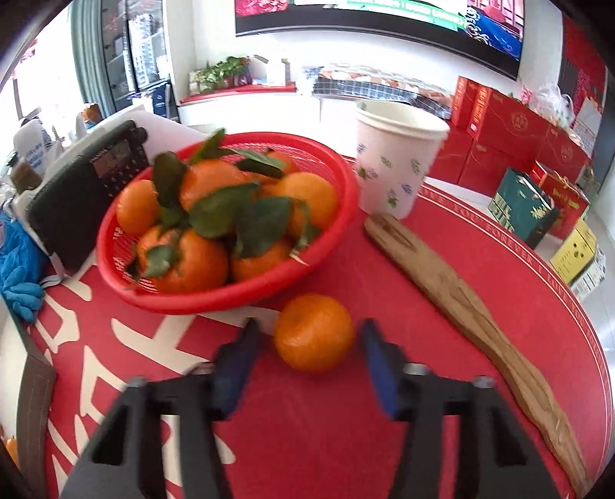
(1) So how far away from us is the point at (449, 108) in this picture? Give it in mm.
Solution: About 931 millimetres
(2) which one closer to camera, the point at (301, 281) or the point at (212, 222)?
Solution: The point at (212, 222)
(3) The point at (186, 257) nearer to the lens than the point at (110, 202)?
Solution: Yes
(4) Please tell me the depth of the point at (253, 259) as seen from the camera. Give it in mm.
Solution: About 105 millimetres
